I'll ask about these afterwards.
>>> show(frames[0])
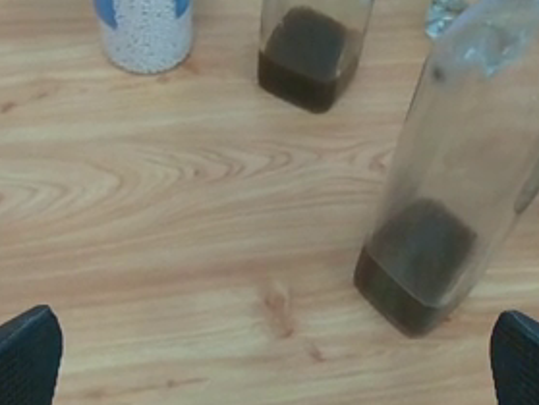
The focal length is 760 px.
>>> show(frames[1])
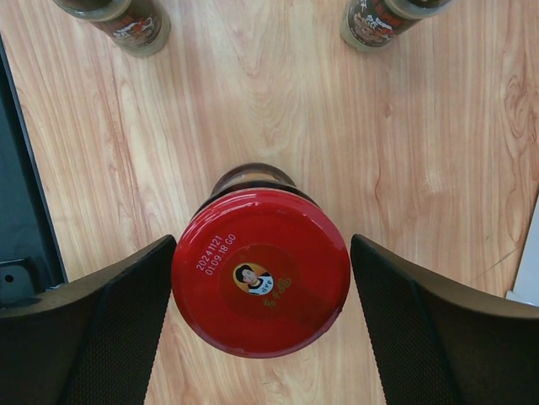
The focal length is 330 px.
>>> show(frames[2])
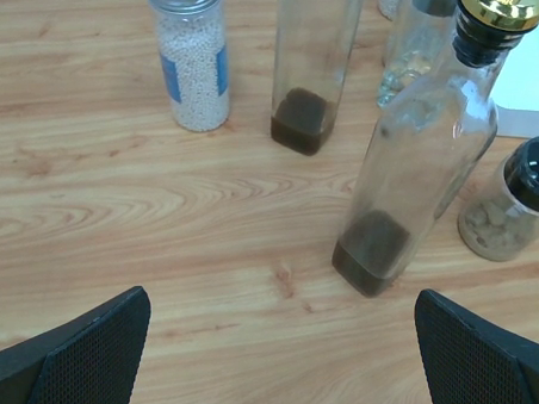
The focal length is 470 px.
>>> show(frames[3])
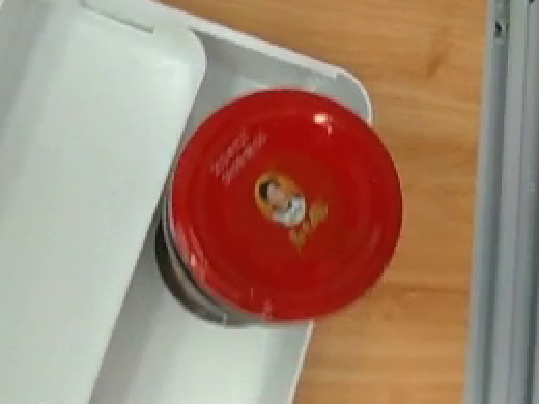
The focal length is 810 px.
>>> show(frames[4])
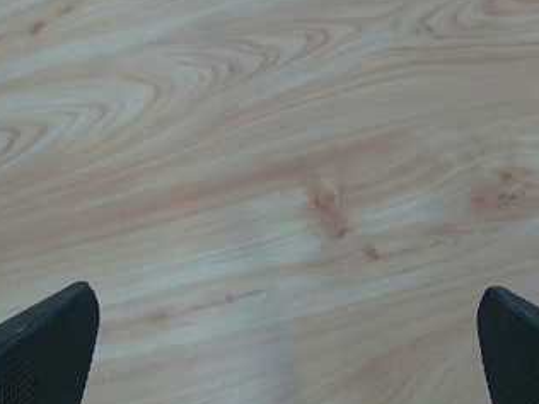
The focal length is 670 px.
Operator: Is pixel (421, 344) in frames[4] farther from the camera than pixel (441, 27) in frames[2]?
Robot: Nope
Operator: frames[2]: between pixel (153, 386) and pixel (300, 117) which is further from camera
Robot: pixel (300, 117)
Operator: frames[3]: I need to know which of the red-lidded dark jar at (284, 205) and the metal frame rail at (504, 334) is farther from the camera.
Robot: metal frame rail
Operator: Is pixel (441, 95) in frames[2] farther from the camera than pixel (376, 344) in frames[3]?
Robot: Nope
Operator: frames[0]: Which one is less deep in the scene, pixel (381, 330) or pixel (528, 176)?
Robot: pixel (528, 176)
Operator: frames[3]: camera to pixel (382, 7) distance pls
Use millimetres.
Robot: 387
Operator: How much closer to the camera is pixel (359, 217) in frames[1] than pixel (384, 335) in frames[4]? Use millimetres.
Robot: 69
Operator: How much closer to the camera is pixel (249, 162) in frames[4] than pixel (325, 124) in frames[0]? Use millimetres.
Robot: 114
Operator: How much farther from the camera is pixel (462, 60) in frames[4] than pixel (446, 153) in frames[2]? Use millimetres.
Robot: 111
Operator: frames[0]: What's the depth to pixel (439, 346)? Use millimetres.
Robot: 401
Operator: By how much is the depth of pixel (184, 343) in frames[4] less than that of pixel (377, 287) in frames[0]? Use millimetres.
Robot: 51
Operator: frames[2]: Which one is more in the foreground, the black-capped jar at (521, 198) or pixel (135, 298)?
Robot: pixel (135, 298)
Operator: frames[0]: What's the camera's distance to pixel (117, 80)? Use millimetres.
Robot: 481
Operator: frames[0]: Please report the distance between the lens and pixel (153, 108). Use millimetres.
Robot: 472
